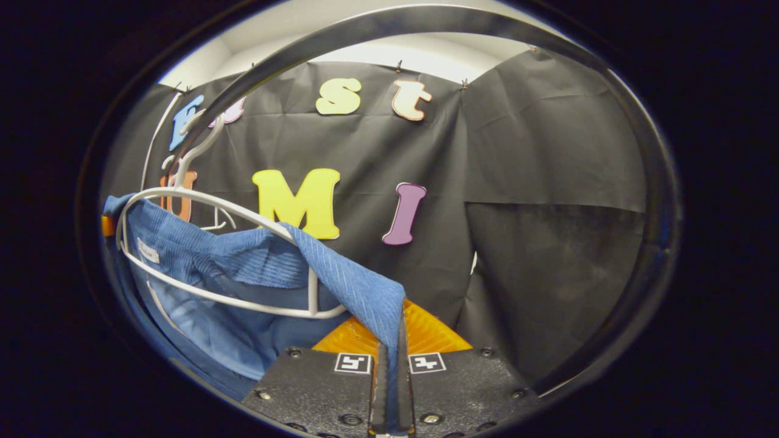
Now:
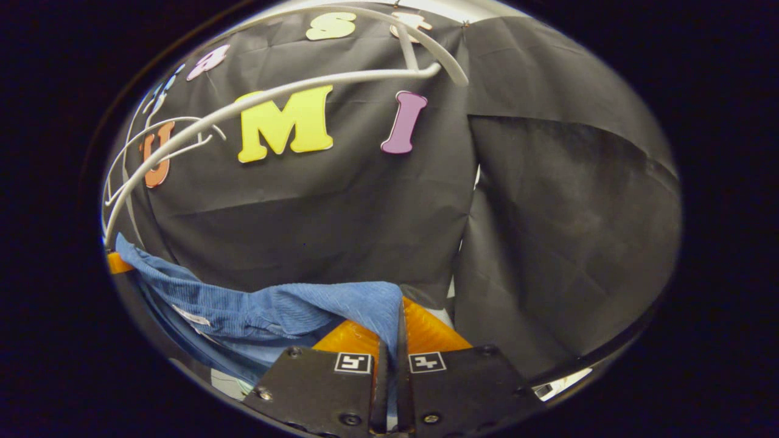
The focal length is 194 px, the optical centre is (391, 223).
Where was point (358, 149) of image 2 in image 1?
[362, 241]
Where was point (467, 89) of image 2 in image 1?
[465, 173]
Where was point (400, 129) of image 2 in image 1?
[400, 221]
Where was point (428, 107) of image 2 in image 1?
[427, 196]
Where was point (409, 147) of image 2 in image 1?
[409, 238]
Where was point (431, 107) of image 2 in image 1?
[430, 195]
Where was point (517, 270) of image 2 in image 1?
[510, 345]
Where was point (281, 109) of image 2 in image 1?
[294, 195]
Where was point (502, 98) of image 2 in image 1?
[495, 181]
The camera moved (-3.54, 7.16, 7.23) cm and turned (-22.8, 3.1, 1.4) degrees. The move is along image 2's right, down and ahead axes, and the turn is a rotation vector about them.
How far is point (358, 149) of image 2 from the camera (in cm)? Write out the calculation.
In image 1: (362, 241)
Lens distortion: too large to triangulate
Estimated depth: about 55.9 cm
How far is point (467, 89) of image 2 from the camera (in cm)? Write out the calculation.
In image 1: (465, 173)
Lens distortion: too large to triangulate
Estimated depth: about 55.6 cm
